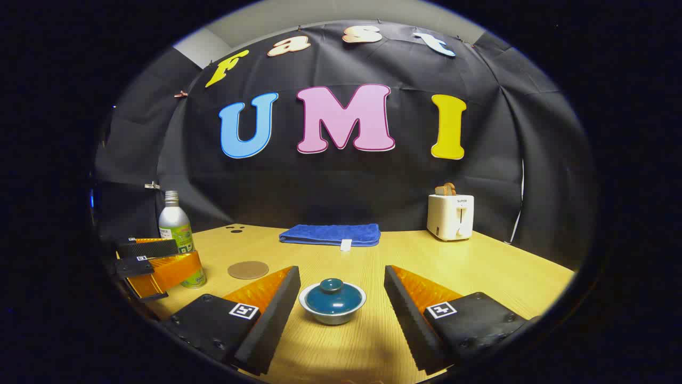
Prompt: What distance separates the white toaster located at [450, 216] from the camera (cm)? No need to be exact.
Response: 48cm

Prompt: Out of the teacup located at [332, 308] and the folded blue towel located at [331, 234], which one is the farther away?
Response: the folded blue towel

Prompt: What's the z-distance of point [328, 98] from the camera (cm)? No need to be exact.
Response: 60cm

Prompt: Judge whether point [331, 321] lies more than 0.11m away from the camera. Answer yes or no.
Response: yes

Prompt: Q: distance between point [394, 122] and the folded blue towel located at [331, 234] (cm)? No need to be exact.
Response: 56cm

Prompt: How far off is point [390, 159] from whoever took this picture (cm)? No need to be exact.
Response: 65cm

